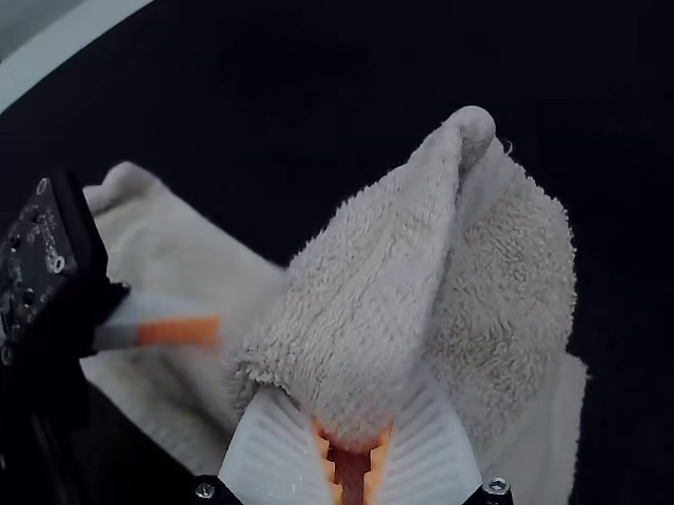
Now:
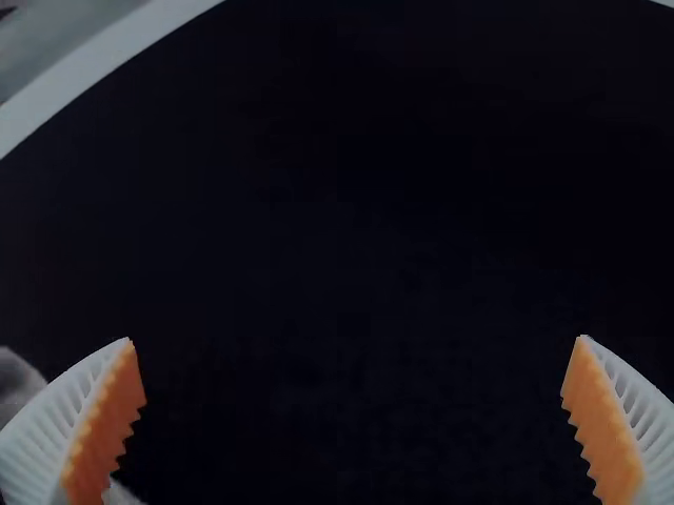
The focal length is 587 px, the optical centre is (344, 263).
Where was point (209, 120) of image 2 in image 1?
[274, 25]
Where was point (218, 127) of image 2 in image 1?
[284, 30]
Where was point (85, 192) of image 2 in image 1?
[169, 75]
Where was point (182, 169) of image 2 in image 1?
[259, 57]
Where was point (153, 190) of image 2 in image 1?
[236, 70]
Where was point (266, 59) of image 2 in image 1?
out of view
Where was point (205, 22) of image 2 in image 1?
out of view
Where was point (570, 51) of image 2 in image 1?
out of view
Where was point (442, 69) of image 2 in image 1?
out of view
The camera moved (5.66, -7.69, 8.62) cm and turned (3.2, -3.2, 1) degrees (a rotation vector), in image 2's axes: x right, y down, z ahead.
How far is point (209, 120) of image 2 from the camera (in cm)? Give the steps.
Match in image 1: (274, 25)
Lens distortion: too large to triangulate
Estimated depth ≈ 38.5 cm
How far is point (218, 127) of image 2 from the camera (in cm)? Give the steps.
Match in image 1: (284, 30)
Lens distortion: too large to triangulate
Estimated depth ≈ 37.5 cm
